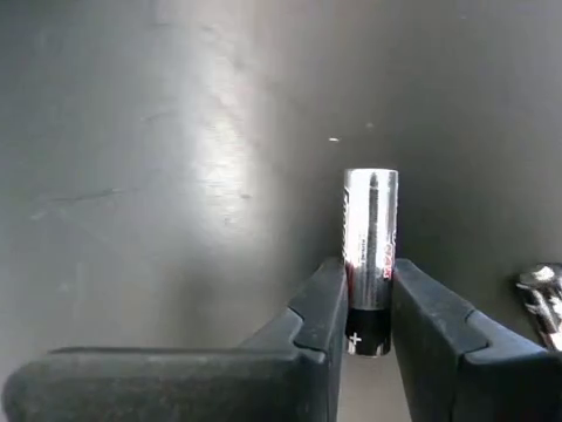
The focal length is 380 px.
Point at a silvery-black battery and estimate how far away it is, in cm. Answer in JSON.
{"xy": [370, 183], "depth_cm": 9.7}
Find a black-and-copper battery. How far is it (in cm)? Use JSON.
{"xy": [557, 305], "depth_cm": 10.1}
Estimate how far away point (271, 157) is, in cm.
10.6
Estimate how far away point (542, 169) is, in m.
0.101
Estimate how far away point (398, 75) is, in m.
0.101
